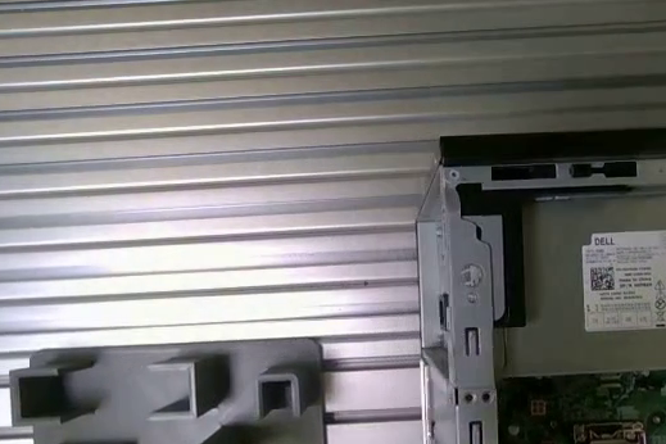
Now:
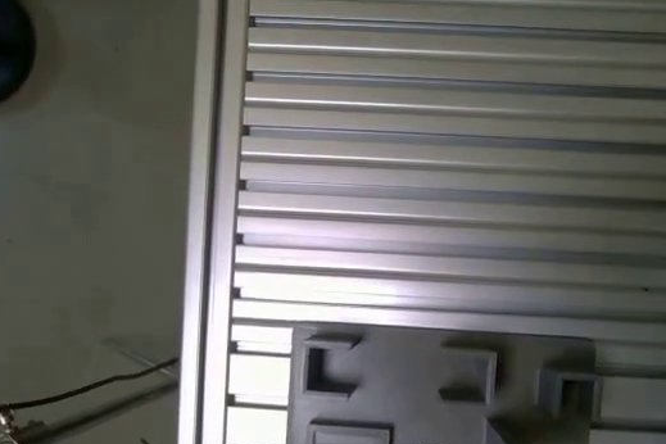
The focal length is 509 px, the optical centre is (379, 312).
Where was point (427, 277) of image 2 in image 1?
[155, 295]
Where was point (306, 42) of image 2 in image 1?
[14, 81]
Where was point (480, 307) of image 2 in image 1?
[208, 318]
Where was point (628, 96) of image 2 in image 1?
[323, 101]
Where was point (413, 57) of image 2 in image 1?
[118, 85]
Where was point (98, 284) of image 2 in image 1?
hidden
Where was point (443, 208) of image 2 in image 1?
[162, 227]
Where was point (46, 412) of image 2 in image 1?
out of view
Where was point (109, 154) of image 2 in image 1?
hidden
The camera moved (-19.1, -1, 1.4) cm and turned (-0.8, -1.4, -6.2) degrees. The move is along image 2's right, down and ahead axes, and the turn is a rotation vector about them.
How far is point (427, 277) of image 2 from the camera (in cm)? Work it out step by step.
Match in image 1: (155, 295)
Lens distortion: small
With the camera's turn undone = (155, 295) rotated by (0.8, 1.4, 6.2) degrees = (173, 265)
Disparity in x = 173 - 427 = -254 px
Pixels from centre = 173 - 379 = -206 px
Depth = (focal length * move right - pixels from centre * move ahead) / disparity = (509 * (-19.1) - (-206) * 1.4) / (-254) = (-9721.9 - (-288.4)) / (-254) = -9433.5 / (-254) = 37.1 cm
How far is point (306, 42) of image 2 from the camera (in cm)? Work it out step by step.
Match in image 1: (14, 81)
Lens distortion: small
With the camera's turn undone = (14, 81) rotated by (0.8, 1.4, 6.2) degrees = (57, 39)
Disparity in x = 57 - 306 = -249 px
Pixels from centre = 57 - 379 = -322 px
Depth = (focal length * move right - pixels from centre * move ahead) / disparity = (509 * (-19.1) - (-322) * 1.4) / (-249) = (-9721.9 - (-450.8)) / (-249) = -9271.1 / (-249) = 37.2 cm
